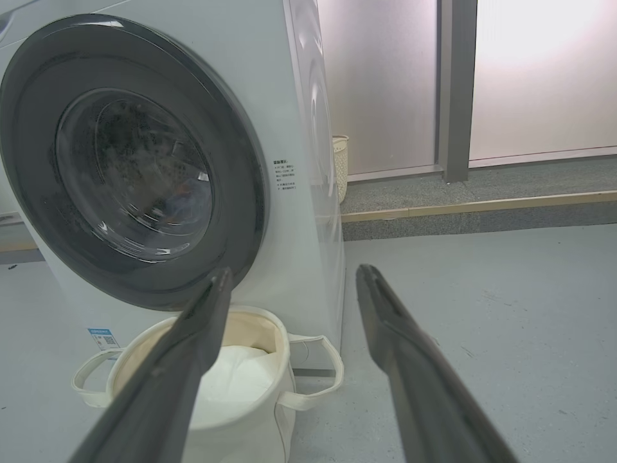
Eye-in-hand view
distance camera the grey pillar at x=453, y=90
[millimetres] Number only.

1128

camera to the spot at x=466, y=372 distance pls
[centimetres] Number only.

64.8

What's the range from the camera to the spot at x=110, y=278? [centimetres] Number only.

59.1

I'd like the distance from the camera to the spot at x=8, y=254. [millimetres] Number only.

1489

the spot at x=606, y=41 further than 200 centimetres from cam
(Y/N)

N

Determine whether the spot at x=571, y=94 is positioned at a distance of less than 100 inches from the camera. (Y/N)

Y

